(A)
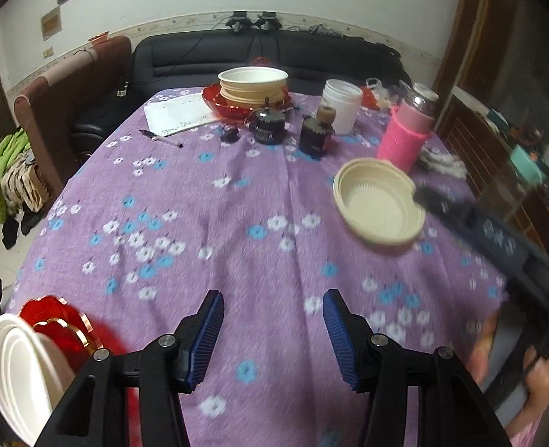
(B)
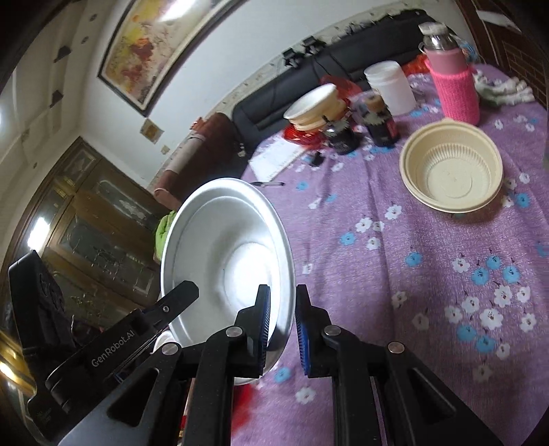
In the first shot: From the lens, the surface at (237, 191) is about 13.7 inches away.
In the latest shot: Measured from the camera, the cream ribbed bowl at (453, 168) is 8.2 inches away.
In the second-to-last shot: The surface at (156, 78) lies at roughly 45.8 inches from the camera.
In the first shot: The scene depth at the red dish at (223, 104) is 18.0 inches.
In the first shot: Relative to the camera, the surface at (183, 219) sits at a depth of 12.2 inches.
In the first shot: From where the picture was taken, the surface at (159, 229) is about 11.6 inches away.
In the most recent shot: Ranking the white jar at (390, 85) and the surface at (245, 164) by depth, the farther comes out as the surface at (245, 164).
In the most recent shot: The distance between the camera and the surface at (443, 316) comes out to 6.1 inches.
